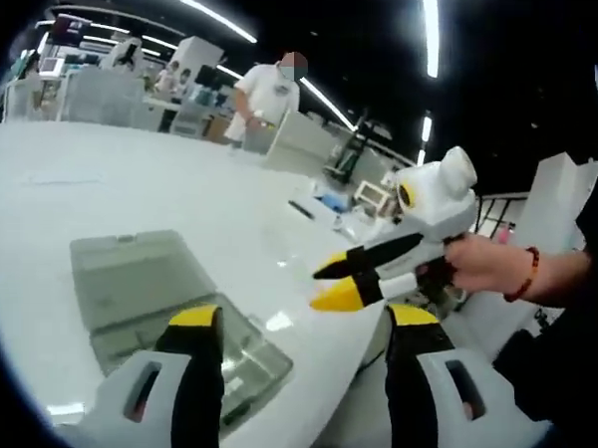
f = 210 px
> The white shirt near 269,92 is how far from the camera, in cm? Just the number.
130.2
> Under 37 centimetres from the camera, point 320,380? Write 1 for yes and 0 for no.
1
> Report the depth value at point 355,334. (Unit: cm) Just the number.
32.2
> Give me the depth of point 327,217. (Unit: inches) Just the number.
33.4
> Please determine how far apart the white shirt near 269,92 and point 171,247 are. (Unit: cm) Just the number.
143.9
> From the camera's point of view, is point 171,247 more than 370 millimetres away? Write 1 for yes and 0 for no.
0
